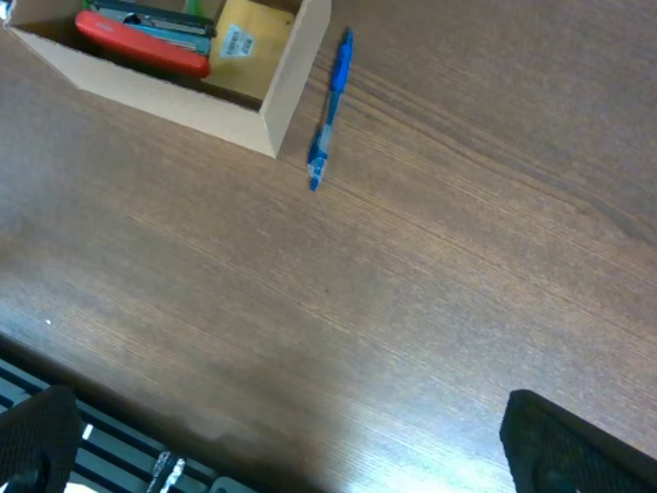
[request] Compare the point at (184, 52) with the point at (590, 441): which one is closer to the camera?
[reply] point at (590, 441)
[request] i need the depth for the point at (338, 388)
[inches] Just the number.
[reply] 15
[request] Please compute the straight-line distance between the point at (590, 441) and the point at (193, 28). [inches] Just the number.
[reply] 14
